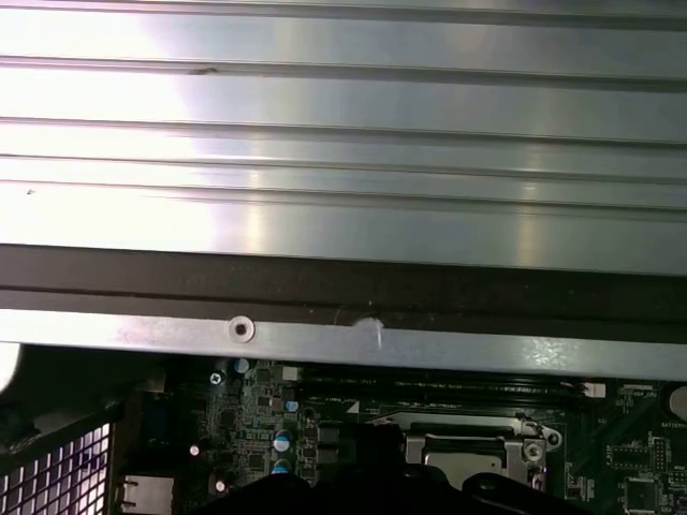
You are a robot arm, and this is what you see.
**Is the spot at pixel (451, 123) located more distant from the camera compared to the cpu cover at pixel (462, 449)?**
Yes.

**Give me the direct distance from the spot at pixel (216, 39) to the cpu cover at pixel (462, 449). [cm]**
27.0 cm.

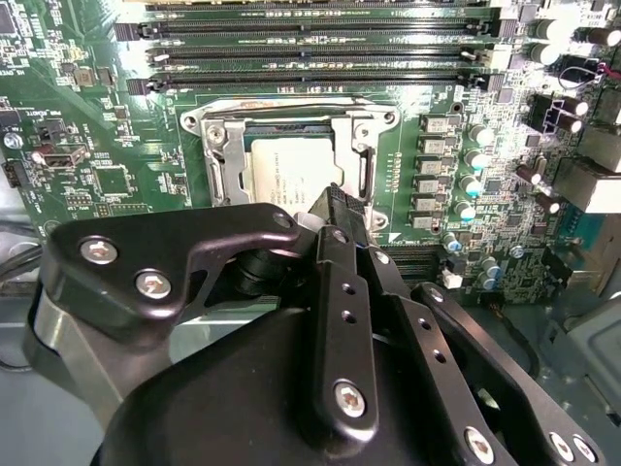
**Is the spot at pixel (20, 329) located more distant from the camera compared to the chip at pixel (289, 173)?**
Yes.

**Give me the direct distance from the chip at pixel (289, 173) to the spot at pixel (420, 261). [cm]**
9.4 cm.

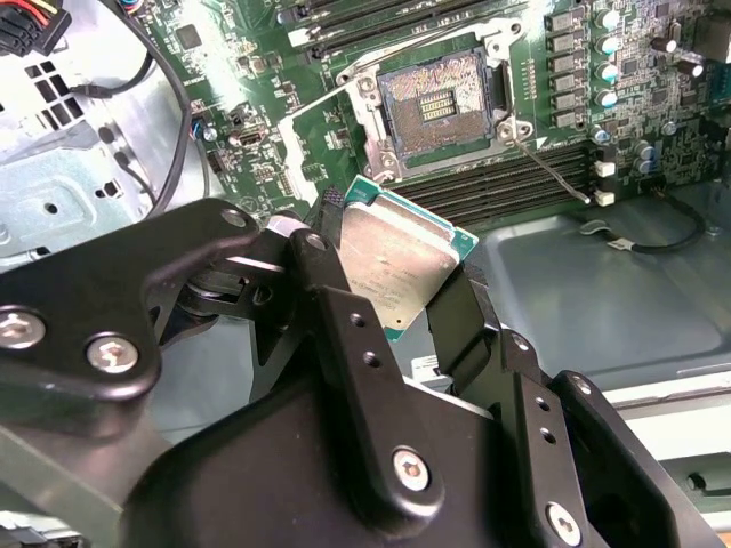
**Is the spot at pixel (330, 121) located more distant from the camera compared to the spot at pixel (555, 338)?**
Yes.

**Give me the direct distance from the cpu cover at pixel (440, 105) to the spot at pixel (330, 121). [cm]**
6.4 cm.

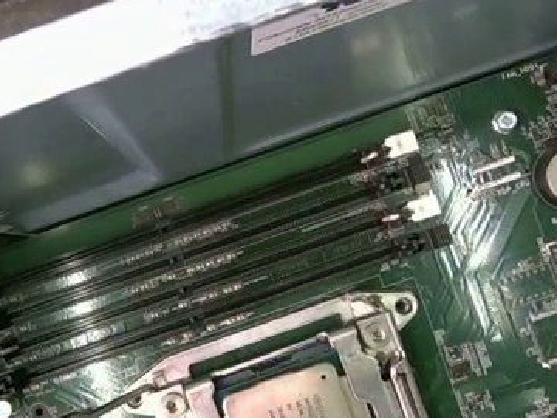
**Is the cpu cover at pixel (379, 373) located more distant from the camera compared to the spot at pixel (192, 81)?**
Yes.

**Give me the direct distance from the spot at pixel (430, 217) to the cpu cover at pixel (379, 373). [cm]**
5.3 cm.

